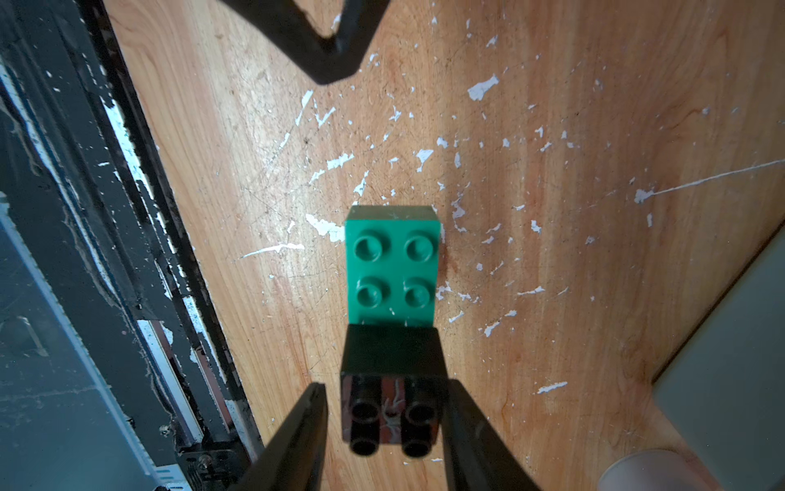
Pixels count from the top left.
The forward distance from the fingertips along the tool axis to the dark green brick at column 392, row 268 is 2.0 cm.
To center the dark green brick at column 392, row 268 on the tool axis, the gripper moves 0.2 cm right and 3.6 cm up.
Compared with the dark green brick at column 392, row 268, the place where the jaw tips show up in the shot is lower.
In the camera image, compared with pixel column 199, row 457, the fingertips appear higher.
